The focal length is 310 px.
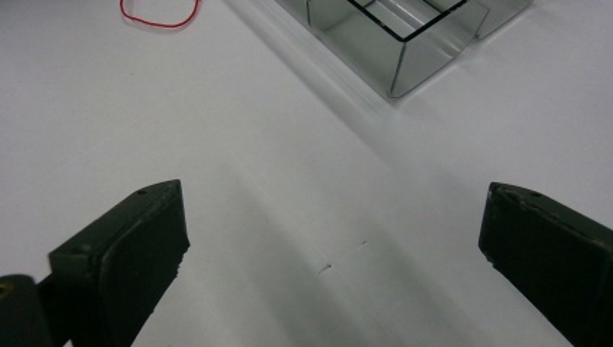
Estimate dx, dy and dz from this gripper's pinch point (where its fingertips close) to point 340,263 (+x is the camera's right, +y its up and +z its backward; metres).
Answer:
(0.006, -0.029, -0.018)

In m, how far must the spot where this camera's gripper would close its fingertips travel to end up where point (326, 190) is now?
0.031

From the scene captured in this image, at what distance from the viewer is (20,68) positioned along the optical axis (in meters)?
0.187

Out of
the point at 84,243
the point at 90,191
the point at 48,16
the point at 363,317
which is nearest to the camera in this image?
the point at 84,243

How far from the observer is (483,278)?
0.409 ft

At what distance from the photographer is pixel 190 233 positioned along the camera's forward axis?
0.140m

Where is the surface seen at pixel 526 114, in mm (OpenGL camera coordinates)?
(108, 29, -152)

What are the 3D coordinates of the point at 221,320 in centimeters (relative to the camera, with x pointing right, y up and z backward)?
(-3.3, -5.8, -12.5)

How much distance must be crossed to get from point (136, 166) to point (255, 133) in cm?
6.1

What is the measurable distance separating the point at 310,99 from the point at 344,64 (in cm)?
2.9

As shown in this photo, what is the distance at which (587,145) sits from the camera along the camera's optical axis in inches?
5.66

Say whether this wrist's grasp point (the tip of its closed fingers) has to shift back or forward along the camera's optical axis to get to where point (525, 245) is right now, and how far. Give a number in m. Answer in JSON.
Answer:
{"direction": "back", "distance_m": 0.038}

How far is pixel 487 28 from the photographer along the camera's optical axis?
0.166 m

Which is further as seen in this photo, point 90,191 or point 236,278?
point 90,191

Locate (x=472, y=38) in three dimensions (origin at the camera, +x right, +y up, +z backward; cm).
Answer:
(8.7, 7.0, -16.1)

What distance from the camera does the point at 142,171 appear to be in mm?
154

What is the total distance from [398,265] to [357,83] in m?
0.094

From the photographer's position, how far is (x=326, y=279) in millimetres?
128

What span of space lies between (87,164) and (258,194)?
3.56 inches

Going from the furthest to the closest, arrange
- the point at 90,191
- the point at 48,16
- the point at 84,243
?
the point at 48,16
the point at 90,191
the point at 84,243

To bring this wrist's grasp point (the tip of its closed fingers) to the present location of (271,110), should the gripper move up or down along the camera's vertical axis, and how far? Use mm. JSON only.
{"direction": "up", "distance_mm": 41}

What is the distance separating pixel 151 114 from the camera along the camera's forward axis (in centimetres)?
16.7

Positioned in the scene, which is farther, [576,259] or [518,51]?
[518,51]

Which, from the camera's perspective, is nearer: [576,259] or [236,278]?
[576,259]

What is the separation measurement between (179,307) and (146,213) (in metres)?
0.075

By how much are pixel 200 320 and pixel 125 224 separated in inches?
3.07

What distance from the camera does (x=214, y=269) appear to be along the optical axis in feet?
0.436
